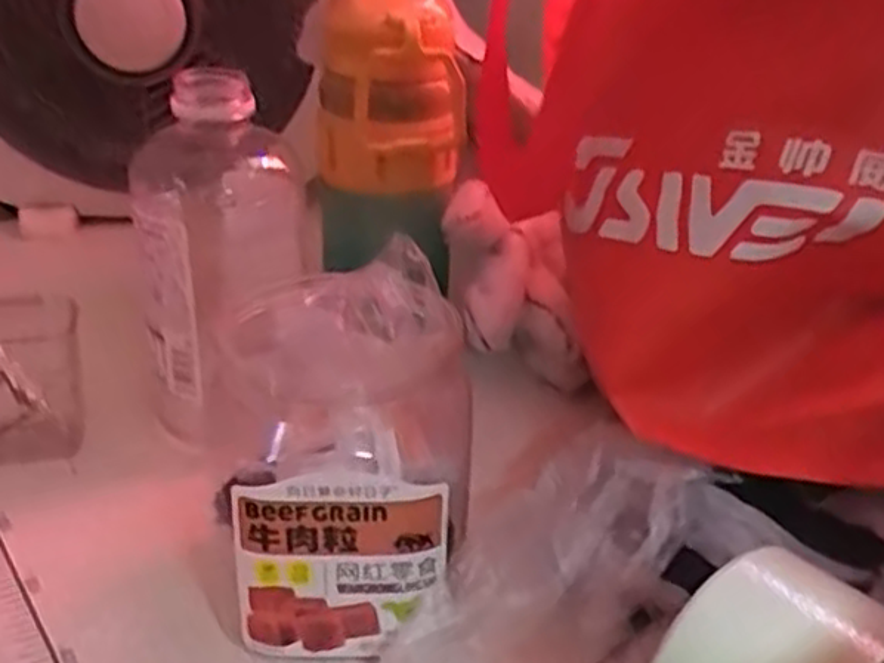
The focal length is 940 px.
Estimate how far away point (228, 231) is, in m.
0.472
